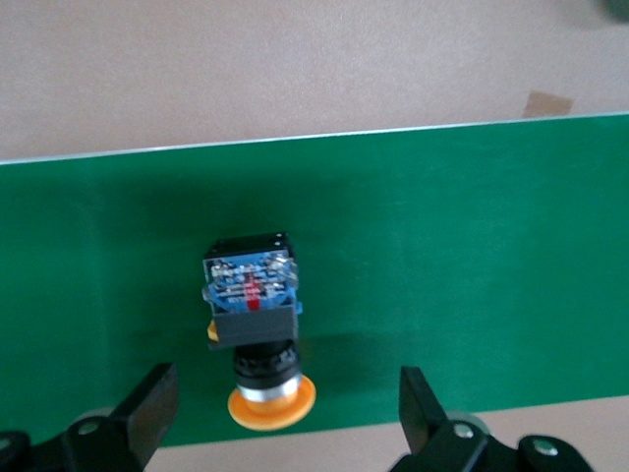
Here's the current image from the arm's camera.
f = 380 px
Would taping a card over the right half of the image leave the conveyor belt at x=442, y=256 mostly uncovered? No.
If the image were wrongly displayed as its mirror image, which way would one look from the yellow-orange button at x=272, y=406 to find the conveyor belt at x=442, y=256, left or right? Left.
